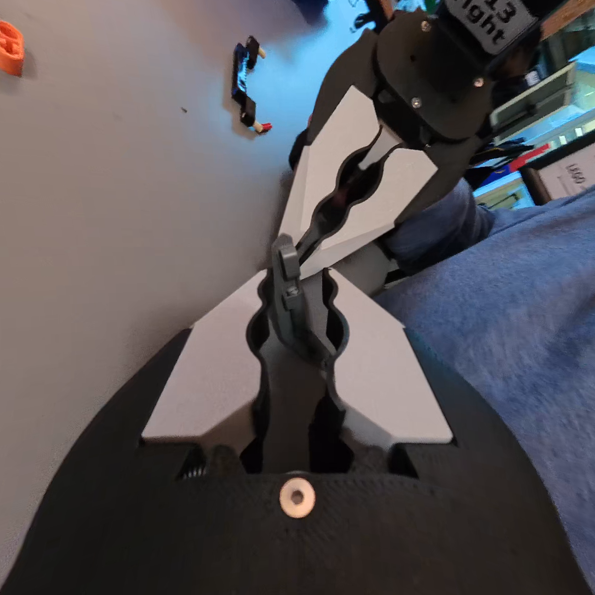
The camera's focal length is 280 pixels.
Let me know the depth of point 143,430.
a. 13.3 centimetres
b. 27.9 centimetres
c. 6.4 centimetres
c
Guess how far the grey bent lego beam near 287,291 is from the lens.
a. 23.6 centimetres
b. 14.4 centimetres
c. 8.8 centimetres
b
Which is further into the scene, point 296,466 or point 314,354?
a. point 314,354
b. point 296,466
a
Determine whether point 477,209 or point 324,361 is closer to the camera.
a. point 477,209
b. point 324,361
b
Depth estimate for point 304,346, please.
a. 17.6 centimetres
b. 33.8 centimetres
a
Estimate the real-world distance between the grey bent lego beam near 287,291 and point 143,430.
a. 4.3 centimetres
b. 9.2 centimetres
b
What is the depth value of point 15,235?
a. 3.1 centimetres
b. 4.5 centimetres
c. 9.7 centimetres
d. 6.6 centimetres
c
